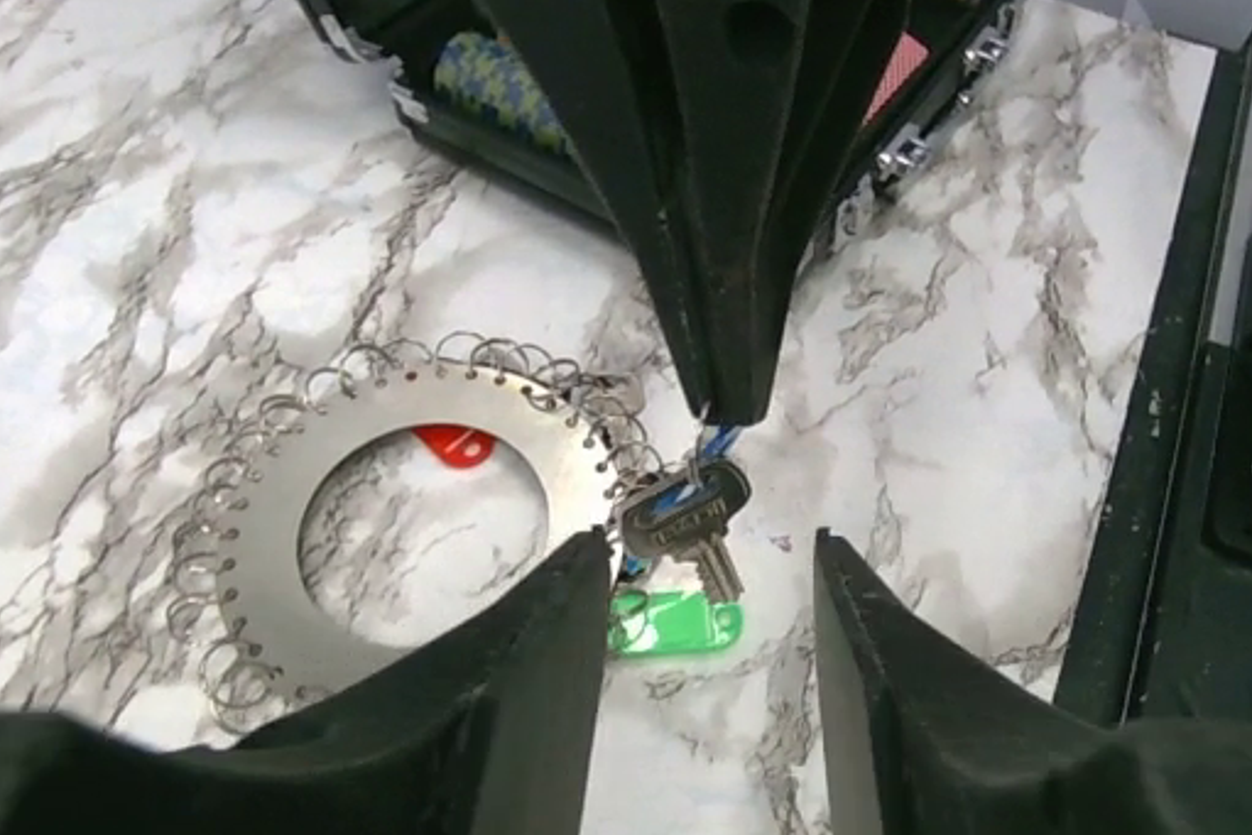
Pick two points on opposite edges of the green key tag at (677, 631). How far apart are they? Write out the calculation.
Actual size ≈ 2.1 cm
Edges: (677, 593), (677, 655)
Apparent size = 655 - 593 = 62 px
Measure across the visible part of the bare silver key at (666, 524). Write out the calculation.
Actual size ≈ 2.0 cm
Edges: (620, 520), (727, 531)
Apparent size = sqrt((727 - 620)^2 + (531 - 520)^2) = 108 px
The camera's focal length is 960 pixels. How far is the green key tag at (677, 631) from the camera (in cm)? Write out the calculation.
Distance = focal length * actual size / apparent size = 960 * 2.1 / 62 = 32.5 cm
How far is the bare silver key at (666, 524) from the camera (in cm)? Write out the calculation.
Distance = focal length * actual size / apparent size = 960 * 2.0 / 108 = 17.8 cm
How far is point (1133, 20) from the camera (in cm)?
61.5
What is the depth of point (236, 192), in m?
0.426
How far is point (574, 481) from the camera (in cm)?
35.1
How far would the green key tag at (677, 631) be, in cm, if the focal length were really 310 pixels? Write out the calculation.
Distance = focal length * actual size / apparent size = 310 * 2.1 / 62 = 10.5 cm
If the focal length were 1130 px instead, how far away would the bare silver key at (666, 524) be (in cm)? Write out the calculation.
Distance = focal length * actual size / apparent size = 1130 * 2.0 / 108 = 20.9 cm
